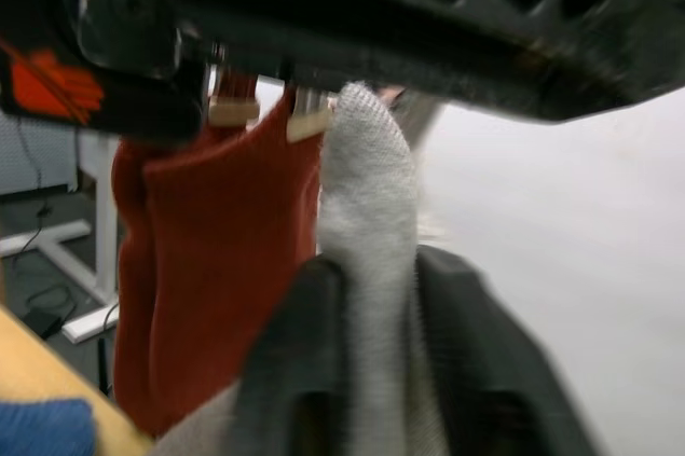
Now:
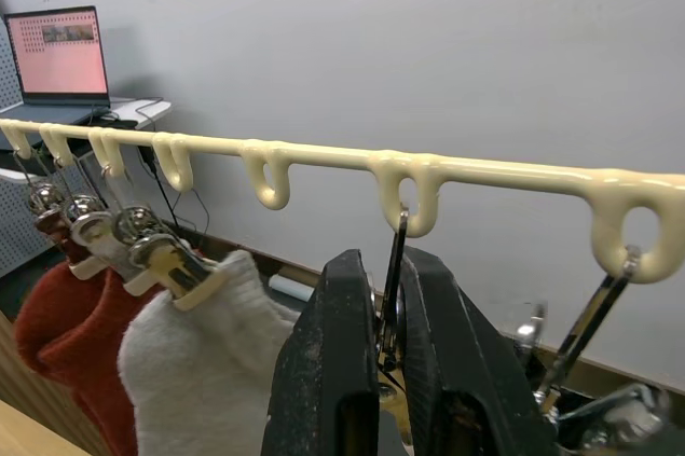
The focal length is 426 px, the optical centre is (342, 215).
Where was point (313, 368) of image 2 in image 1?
on the gripper
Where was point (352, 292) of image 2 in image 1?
on the gripper
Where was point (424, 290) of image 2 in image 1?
on the gripper
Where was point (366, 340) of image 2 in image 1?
on the gripper
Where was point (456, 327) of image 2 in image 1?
on the gripper
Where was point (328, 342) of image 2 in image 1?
on the gripper
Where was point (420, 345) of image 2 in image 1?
on the gripper
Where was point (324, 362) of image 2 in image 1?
on the gripper
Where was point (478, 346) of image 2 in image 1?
on the gripper
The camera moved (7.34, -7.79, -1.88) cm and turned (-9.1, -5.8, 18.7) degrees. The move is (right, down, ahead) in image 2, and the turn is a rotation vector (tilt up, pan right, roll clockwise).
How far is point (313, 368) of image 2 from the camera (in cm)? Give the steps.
In image 1: it moves with the camera, so can't triangulate
Depth by eye ~ 6.3 cm
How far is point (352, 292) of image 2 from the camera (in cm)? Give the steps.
In image 1: it moves with the camera, so can't triangulate
Depth by eye ~ 7.5 cm
